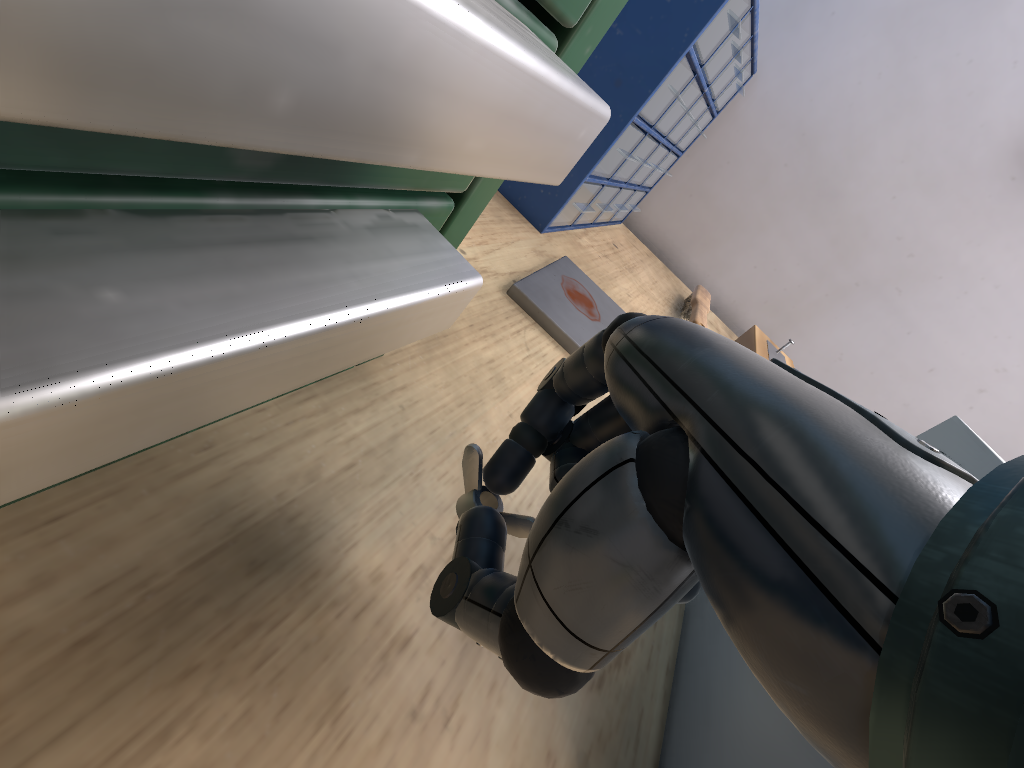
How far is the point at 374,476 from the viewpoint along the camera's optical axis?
0.201 m

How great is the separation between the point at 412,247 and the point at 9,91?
108 mm

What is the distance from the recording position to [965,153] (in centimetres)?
70.4

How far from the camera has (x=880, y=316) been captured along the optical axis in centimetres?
81.0

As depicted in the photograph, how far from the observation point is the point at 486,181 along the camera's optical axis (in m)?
0.182

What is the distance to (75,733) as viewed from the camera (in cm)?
10.8

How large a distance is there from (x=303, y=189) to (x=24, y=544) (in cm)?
11.6

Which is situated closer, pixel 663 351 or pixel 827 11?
pixel 663 351

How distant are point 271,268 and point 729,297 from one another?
3.066ft

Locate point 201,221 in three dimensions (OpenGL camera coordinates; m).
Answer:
(-0.062, 0.032, -0.095)

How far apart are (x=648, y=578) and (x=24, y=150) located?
0.113 metres

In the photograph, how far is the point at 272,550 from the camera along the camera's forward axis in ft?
0.518

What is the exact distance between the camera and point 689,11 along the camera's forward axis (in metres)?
0.431

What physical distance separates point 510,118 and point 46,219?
0.077m

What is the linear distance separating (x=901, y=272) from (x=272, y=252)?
977 millimetres

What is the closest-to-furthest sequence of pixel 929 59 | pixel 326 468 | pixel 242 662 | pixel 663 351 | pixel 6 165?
pixel 6 165 → pixel 663 351 → pixel 242 662 → pixel 326 468 → pixel 929 59

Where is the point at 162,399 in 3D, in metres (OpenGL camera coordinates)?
(-0.056, -0.002, -0.076)

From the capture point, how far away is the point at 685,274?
0.920 m

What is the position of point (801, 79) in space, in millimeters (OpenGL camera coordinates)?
(460, 483, -757)

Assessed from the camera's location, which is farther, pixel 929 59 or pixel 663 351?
pixel 929 59

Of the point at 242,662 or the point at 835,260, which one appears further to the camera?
the point at 835,260

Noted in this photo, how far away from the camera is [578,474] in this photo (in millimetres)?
89

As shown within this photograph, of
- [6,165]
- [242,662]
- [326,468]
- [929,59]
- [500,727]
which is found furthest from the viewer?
[929,59]
